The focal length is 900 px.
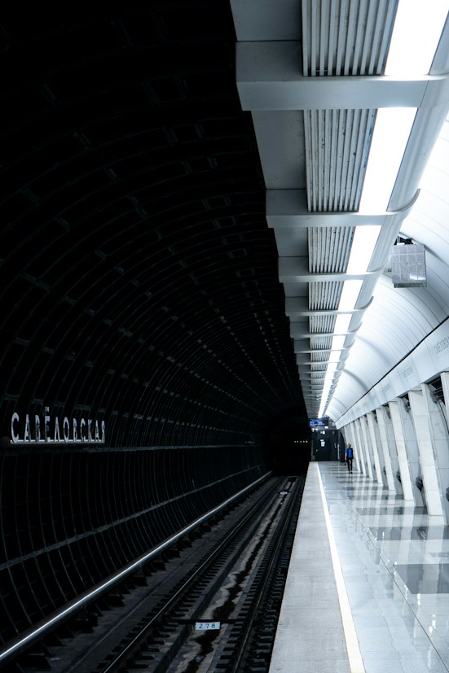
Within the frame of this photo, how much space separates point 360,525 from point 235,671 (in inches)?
474

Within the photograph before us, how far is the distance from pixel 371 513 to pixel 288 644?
16011 millimetres

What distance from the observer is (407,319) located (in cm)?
1865

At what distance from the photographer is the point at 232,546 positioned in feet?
71.1

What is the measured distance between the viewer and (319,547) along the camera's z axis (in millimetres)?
16576

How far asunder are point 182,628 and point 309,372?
18.0 m

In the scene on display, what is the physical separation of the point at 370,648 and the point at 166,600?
225 inches

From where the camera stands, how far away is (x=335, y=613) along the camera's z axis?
990cm

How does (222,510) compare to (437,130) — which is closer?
(437,130)

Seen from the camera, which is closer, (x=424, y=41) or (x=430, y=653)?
(x=424, y=41)

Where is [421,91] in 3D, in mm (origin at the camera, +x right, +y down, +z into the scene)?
(1031, -1272, 4767)

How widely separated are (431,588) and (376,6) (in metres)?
9.08

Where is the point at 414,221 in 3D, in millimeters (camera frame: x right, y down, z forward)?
(2683, -1609, 12751)

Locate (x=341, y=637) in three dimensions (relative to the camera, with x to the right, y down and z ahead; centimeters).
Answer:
(114, 296, 857)

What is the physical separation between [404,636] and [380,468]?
31822mm

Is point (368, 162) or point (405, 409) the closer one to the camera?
point (368, 162)

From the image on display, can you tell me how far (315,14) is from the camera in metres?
4.30

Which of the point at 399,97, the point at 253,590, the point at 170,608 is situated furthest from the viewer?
the point at 253,590

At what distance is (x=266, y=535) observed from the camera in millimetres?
24626

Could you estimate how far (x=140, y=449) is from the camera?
1912 cm

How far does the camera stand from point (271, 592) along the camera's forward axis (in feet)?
47.7

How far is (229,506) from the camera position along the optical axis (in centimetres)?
3508

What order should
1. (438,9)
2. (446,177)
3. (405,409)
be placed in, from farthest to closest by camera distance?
(405,409), (446,177), (438,9)
